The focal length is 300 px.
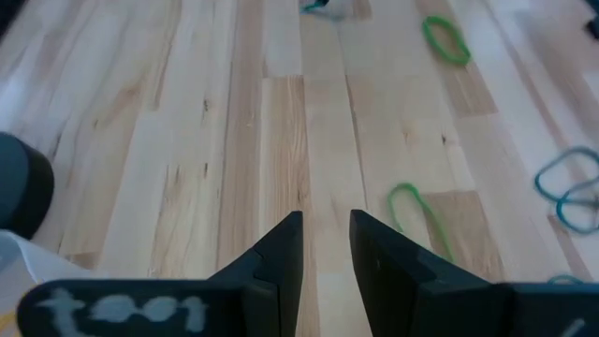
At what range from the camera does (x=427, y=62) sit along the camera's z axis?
31.3cm

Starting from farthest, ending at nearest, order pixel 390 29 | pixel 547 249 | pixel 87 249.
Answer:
1. pixel 390 29
2. pixel 87 249
3. pixel 547 249

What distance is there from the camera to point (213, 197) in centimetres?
26.0

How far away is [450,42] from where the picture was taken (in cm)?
32.3

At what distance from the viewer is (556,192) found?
0.770ft

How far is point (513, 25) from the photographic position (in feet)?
1.07

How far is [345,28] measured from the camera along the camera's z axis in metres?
0.35

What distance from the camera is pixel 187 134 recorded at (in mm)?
297

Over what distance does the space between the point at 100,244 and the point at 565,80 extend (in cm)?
44.6

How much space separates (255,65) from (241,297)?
329mm

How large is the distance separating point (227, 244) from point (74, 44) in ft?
1.15

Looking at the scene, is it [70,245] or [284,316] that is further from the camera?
[70,245]

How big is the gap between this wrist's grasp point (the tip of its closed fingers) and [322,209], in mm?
138

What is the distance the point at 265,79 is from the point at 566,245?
29.5cm

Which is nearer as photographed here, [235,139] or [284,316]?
[284,316]

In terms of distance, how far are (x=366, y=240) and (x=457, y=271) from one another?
0.088 ft

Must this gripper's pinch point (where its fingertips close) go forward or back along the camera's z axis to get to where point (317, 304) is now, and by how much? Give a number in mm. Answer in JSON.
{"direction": "forward", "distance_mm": 103}

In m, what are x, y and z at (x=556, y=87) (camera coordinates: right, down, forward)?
(0.240, -0.079, 0.283)

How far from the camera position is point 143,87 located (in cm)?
33.4

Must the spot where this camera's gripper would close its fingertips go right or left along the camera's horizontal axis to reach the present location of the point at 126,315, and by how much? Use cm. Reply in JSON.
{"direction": "left", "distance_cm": 3.1}

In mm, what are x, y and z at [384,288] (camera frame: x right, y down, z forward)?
(21, 29, 75)

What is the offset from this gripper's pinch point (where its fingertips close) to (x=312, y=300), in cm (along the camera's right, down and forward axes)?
(-0.3, 7.2, 10.5)

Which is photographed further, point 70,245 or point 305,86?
point 305,86

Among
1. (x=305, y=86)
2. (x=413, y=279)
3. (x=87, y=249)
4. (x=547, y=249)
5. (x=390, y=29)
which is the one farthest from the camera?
(x=390, y=29)

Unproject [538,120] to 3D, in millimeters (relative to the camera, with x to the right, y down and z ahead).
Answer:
(211, -46, 267)

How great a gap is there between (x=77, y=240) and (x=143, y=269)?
0.07 m

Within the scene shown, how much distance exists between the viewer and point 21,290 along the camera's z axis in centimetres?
23.6
